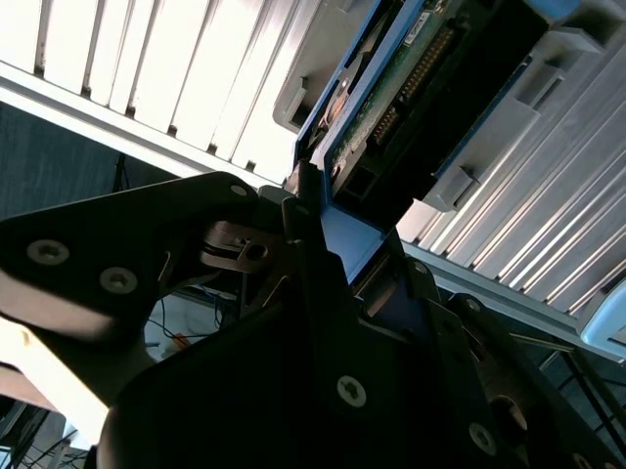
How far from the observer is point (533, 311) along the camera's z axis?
488mm

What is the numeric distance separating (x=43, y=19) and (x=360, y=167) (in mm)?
336

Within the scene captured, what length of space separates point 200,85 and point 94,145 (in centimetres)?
101.7

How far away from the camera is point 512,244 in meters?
0.433

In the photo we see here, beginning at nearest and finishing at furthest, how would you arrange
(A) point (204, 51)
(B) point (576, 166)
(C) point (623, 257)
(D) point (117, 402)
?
1. (D) point (117, 402)
2. (A) point (204, 51)
3. (B) point (576, 166)
4. (C) point (623, 257)

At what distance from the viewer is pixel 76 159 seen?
120.1 cm

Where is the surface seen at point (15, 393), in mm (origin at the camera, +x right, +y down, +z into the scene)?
(-61, 33, 79)

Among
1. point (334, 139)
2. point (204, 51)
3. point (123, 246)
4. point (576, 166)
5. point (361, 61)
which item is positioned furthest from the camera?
point (576, 166)

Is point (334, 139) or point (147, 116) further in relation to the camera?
point (147, 116)

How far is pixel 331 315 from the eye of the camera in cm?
7.9

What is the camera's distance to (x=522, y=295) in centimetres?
47.2

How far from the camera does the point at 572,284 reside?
0.464 metres

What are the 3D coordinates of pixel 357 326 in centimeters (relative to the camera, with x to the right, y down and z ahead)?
(0.9, 1.9, 8.0)

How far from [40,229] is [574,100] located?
41.9 centimetres

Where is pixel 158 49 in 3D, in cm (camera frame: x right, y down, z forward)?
(-12.9, -15.5, 32.4)

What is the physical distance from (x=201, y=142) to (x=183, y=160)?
1.11 inches

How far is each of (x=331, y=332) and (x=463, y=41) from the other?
84mm

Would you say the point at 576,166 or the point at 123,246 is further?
the point at 576,166

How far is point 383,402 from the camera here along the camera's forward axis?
0.068 m

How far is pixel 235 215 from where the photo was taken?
10.4cm

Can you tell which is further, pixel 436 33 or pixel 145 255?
pixel 436 33

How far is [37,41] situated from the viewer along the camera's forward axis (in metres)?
0.320
